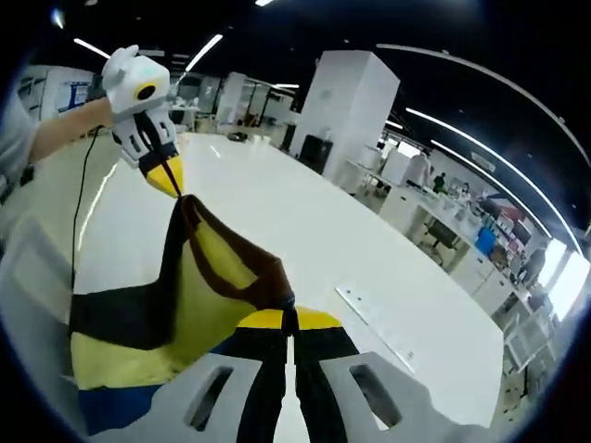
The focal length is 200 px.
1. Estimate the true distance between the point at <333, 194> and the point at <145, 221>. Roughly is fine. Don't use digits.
eighty-eight centimetres
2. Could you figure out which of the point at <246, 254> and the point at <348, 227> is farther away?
the point at <348, 227>
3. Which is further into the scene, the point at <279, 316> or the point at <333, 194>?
the point at <333, 194>
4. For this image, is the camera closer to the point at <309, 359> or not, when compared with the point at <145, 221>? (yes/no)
yes
